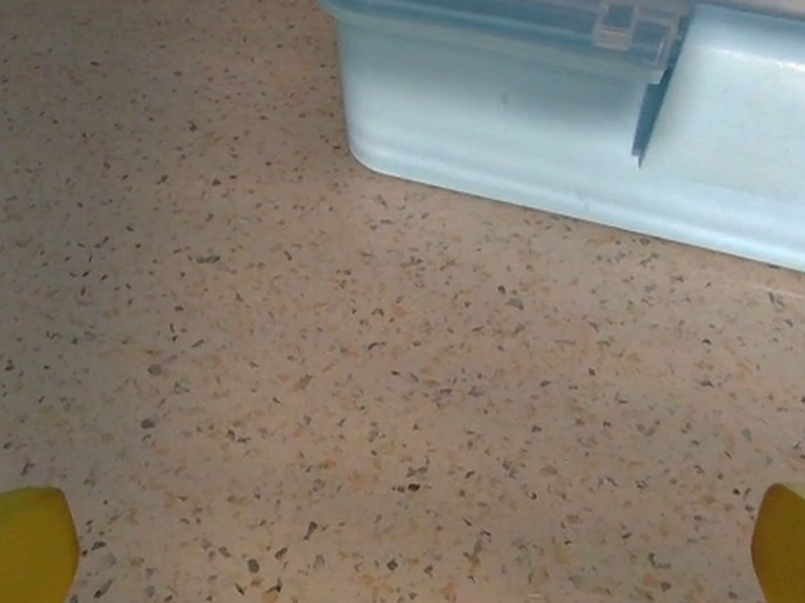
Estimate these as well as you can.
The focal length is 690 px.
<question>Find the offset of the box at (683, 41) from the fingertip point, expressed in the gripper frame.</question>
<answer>Right by 7.0 centimeters, up by 4.7 centimeters, forward by 11.5 centimeters.</answer>
